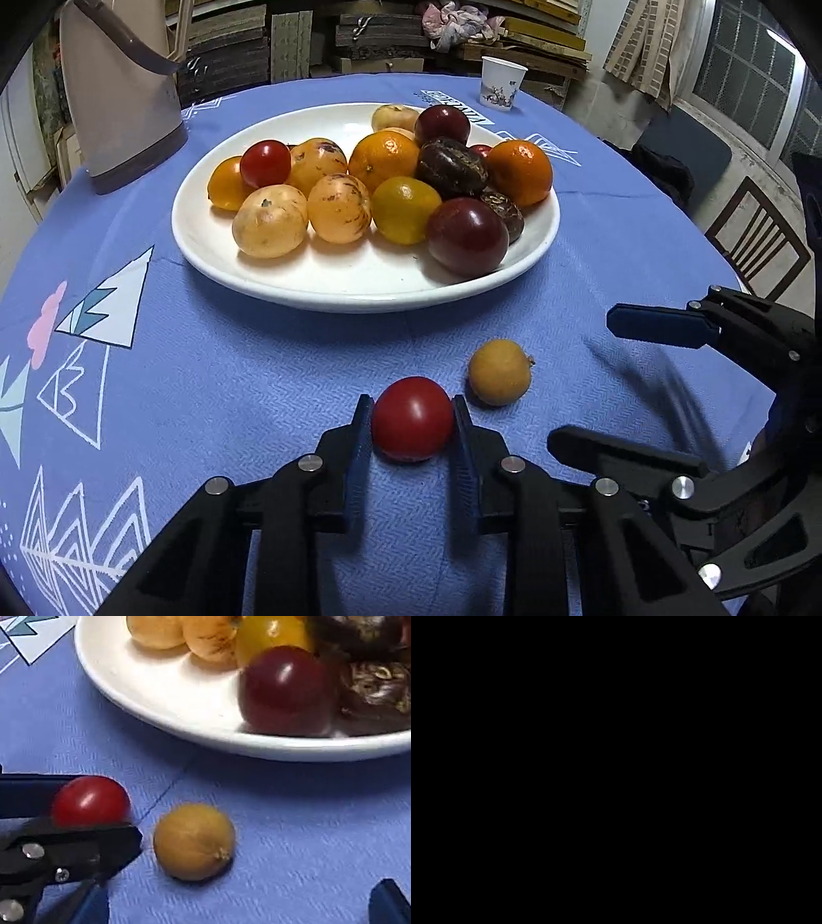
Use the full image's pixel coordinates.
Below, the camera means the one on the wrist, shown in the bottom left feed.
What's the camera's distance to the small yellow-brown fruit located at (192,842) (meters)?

From where the picture was taken, the small yellow-brown fruit located at (192,842) is about 0.142 m away.

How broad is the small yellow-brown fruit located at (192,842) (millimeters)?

In reality, the small yellow-brown fruit located at (192,842) is 29 mm wide.

